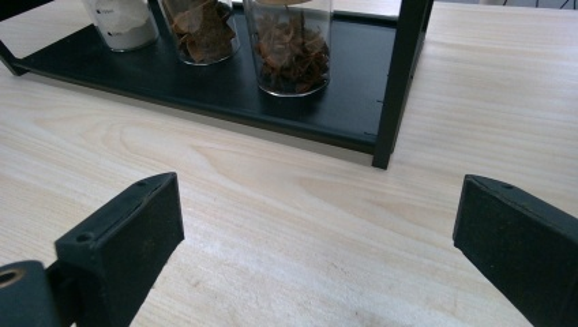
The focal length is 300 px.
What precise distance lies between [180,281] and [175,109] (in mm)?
155

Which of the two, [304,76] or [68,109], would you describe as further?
[68,109]

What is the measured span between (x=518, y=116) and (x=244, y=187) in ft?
0.69

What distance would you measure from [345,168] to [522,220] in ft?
0.42

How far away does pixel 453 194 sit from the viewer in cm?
17.6

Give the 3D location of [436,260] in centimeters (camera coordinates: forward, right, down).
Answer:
(15.0, 7.5, 5.0)

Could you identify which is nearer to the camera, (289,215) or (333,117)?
(289,215)

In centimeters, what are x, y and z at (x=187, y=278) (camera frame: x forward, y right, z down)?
(15.2, -5.2, 5.9)

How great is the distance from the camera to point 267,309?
5.50 inches

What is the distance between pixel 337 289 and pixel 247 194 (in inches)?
3.07

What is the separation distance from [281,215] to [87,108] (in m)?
0.21

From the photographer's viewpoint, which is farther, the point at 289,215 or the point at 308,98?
the point at 308,98

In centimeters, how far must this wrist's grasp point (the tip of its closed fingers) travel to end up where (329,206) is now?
6.9

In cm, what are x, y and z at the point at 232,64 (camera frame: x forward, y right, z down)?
(28.3, -5.4, -9.5)

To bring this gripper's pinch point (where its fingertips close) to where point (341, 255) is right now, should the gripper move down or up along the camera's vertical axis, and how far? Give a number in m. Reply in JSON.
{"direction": "down", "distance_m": 0.042}

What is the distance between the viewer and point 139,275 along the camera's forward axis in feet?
0.23

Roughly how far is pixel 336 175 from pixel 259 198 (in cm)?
5.1

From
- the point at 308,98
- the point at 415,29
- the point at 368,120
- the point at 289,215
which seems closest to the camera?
the point at 415,29

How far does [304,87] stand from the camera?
235 mm

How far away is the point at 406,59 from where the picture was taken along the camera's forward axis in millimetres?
137

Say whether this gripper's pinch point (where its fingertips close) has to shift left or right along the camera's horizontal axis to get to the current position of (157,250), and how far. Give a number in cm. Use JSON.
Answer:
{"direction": "left", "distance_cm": 4.4}

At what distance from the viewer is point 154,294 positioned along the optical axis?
14.8 cm

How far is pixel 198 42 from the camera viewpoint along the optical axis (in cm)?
27.2

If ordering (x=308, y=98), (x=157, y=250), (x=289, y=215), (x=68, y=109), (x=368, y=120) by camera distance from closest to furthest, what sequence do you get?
(x=157, y=250), (x=289, y=215), (x=368, y=120), (x=308, y=98), (x=68, y=109)

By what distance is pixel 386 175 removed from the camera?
19.0cm

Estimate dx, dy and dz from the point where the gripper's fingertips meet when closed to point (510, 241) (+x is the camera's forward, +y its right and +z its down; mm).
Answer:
(-40, 46, 13)

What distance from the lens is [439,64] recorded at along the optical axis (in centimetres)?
27.7
